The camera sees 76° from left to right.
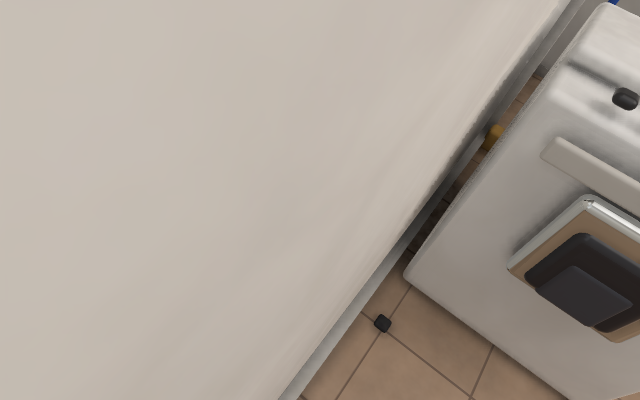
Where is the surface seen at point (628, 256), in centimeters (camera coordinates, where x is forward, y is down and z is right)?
(85.4, 11.7, 63.7)

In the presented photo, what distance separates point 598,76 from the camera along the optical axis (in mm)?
874

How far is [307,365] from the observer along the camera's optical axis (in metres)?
1.183

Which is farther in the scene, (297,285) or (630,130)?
(630,130)

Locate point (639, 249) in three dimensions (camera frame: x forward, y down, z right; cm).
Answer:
(83.2, 10.0, 64.2)

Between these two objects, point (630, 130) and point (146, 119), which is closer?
point (146, 119)

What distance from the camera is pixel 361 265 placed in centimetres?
71.5

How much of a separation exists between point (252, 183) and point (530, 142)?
926 millimetres

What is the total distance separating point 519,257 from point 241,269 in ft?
3.358

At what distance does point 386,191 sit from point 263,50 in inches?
12.55

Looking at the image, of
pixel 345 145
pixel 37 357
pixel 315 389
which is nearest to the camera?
pixel 37 357

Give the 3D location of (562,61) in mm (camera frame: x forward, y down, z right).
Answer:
(930, -311, 545)

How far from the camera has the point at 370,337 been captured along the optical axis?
52.44 inches

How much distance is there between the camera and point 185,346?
164 millimetres

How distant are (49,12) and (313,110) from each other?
0.087 m

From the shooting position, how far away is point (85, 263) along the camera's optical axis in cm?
8.0

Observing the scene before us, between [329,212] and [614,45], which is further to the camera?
[614,45]

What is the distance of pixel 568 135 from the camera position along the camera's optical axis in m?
0.849

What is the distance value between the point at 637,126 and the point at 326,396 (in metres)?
1.010

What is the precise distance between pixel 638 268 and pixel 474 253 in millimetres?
404

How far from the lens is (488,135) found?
6.369ft

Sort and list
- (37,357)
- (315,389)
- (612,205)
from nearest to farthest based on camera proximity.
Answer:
1. (37,357)
2. (612,205)
3. (315,389)

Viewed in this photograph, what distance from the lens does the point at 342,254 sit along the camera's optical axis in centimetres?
40.4
